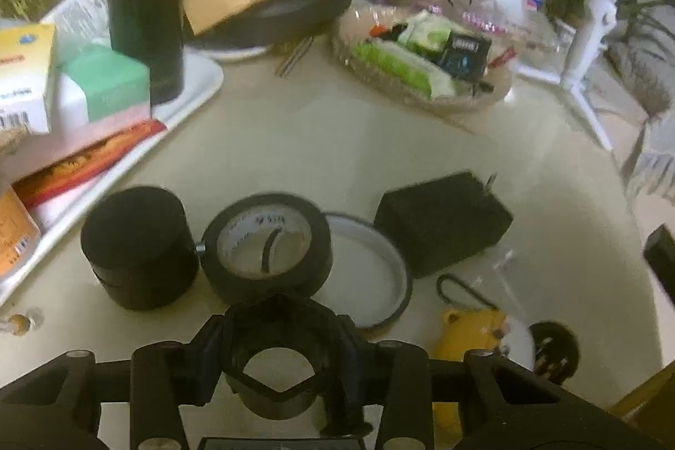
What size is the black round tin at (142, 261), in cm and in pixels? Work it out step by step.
Real size ≈ 6.6 cm
Opposite edges: (121, 190), (157, 308)
Size in the image = √((157 - 121)² + (308 - 190)²) = 123 px
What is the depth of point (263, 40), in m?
0.395
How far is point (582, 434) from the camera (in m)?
0.053
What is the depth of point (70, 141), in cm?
26.0
